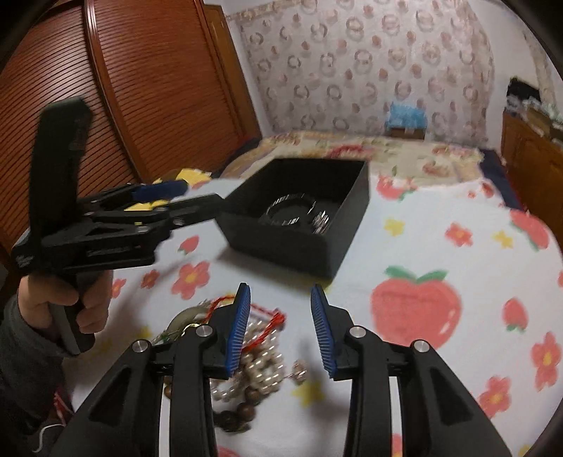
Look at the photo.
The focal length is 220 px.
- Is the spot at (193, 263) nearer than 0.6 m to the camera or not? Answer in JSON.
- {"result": true}
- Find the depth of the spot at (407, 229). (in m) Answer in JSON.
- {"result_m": 0.200}
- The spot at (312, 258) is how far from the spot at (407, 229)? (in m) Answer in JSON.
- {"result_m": 0.115}
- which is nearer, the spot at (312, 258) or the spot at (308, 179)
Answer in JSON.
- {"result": "spot at (312, 258)"}
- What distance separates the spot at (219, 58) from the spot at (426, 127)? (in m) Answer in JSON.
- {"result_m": 1.629}
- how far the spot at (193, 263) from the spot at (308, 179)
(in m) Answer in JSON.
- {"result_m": 0.179}
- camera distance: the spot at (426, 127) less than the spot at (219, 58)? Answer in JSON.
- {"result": false}
